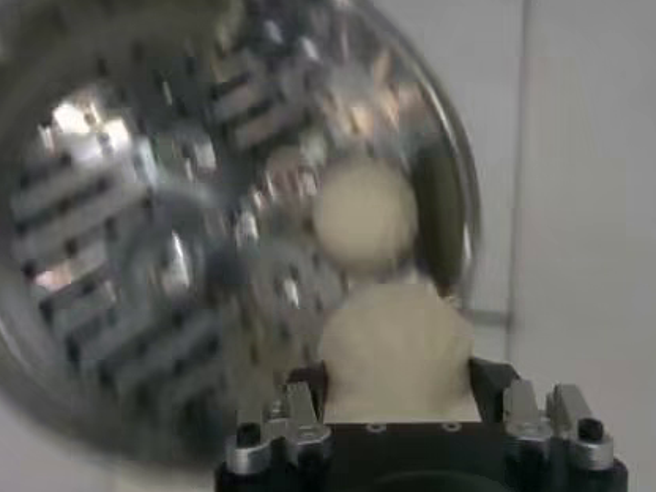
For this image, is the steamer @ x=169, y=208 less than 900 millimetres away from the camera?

yes

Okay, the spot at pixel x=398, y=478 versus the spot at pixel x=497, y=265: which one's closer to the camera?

the spot at pixel x=398, y=478

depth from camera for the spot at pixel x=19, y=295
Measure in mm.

around 307 millimetres

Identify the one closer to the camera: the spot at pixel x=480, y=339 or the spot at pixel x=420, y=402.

the spot at pixel x=420, y=402

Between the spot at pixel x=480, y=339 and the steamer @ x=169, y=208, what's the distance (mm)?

around 373 millimetres

